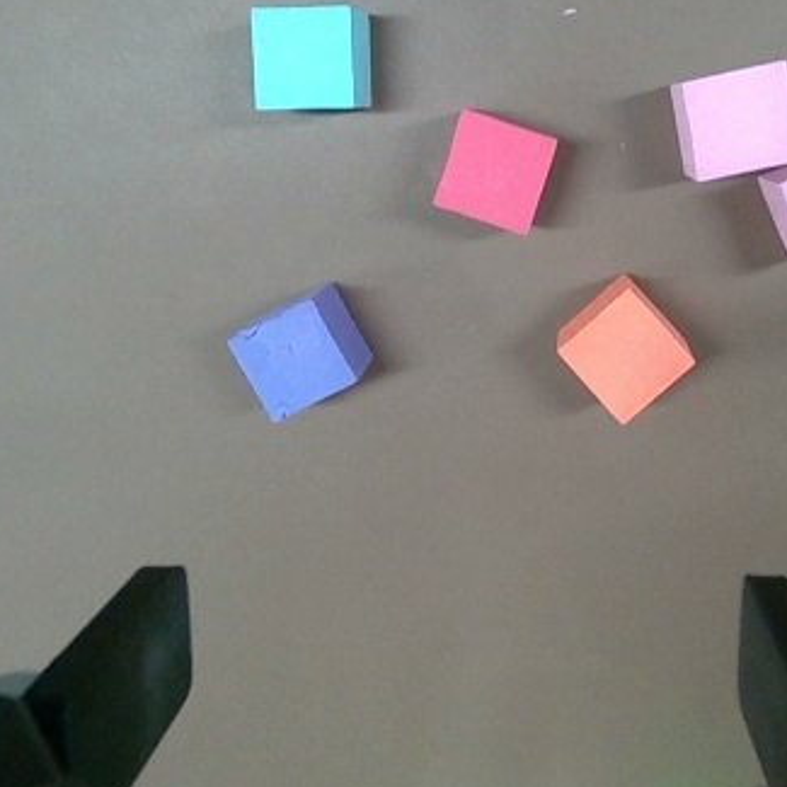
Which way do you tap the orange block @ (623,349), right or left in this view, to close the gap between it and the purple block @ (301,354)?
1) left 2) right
1
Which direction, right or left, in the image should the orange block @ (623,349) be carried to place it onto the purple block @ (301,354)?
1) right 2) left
2
